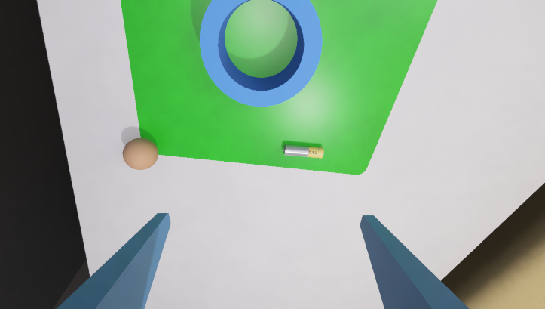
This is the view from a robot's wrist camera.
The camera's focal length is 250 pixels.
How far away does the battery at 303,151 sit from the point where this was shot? Roughly 31.7 centimetres from the viewpoint.
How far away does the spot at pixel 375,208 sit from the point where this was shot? Roughly 39.4 centimetres from the viewpoint.
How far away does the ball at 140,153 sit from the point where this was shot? Roughly 28.4 centimetres from the viewpoint.
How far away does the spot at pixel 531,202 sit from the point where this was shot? Roughly 44.4 centimetres from the viewpoint.
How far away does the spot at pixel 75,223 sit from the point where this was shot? Roughly 88.9 centimetres from the viewpoint.
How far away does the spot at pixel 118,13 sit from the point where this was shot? Roughly 24.0 centimetres from the viewpoint.
